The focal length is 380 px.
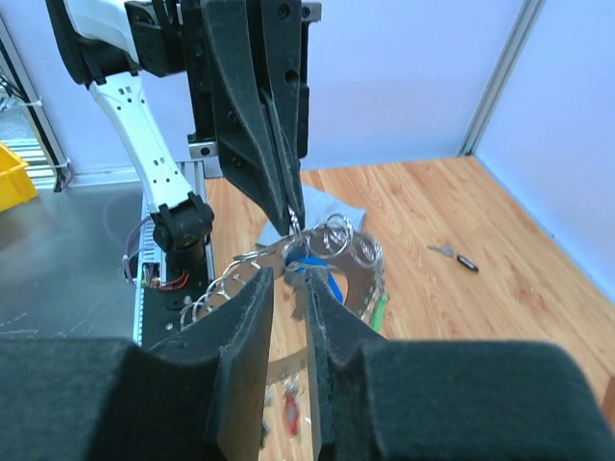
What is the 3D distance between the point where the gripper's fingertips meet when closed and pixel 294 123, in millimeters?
90

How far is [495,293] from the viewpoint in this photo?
0.686 meters

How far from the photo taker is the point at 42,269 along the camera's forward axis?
25.17 inches

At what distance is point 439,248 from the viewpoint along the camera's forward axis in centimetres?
75.7

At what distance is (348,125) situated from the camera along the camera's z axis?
915mm

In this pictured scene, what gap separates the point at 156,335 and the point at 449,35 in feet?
2.756

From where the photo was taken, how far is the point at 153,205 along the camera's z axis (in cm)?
54.6

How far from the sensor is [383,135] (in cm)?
96.3

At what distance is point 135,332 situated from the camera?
571 millimetres

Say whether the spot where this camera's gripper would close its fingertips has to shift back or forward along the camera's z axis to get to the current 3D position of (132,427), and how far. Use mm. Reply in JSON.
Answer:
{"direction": "back", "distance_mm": 115}

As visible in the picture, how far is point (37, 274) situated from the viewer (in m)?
0.632

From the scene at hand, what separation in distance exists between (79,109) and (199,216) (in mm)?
395

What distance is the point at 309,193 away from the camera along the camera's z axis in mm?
798

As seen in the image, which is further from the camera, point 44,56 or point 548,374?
point 44,56

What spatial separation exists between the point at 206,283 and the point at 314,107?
47.6 cm

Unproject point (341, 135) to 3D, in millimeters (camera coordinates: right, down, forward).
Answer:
(92, -230, 932)

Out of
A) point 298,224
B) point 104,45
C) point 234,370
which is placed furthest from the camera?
point 104,45

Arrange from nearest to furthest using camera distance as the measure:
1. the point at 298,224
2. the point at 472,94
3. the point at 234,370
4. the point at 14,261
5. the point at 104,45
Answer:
the point at 234,370 < the point at 298,224 < the point at 104,45 < the point at 14,261 < the point at 472,94

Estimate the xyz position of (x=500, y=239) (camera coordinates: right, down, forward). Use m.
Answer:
(0.415, 0.024, 0.788)

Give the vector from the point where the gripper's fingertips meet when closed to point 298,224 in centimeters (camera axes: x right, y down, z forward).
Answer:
(0.3, -2.2, 4.1)

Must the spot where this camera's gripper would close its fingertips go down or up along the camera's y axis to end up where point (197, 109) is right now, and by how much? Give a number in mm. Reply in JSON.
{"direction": "up", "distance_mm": 92}

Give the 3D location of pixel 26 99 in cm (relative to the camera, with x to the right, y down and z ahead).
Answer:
(-51.3, -23.8, 68.1)

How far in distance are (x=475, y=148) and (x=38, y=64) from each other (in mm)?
1025

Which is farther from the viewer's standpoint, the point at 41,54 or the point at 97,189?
the point at 97,189

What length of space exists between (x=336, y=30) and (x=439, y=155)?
0.482 meters

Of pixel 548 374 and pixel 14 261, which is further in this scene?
pixel 14 261

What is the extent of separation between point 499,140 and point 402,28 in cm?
39.2
